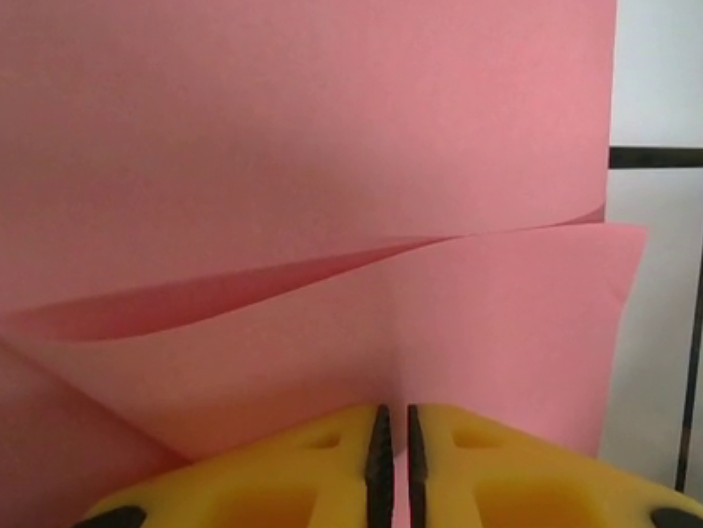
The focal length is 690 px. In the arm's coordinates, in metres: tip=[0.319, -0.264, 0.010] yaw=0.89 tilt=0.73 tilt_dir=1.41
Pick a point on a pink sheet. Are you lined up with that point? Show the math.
Pink sheet: at (241, 45)
Spot straight below the gripper: (389, 428)
Gap right in the picture: about -0.020 m
Gap up in the picture: about 0.050 m
Picture right, in the arm's axes = (cos(yaw), sin(yaw)) = (cos(0.89), sin(0.89)) = (0.629, 0.777)
Picture up, in the arm's axes = (-sin(yaw), cos(yaw)) = (-0.777, 0.629)
Move = gap right * picture right + gap up * picture up = -0.020 * (0.629, 0.777) + 0.050 * (-0.777, 0.629) = (-0.051, 0.016) m
New position = tip + move = (0.319, -0.264) + (-0.051, 0.016) = (0.268, -0.248) m
Distance to move = sqrt((-0.051)^2 + 0.016^2) = 0.053 m
Lined up (within 0.02 m)? 0.053 >= 0.02, so no
